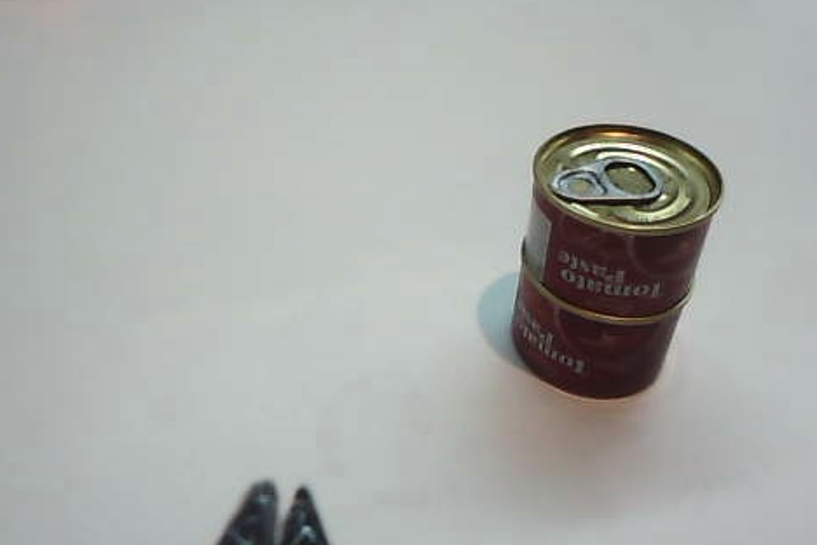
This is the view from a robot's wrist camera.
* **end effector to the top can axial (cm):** 14.5
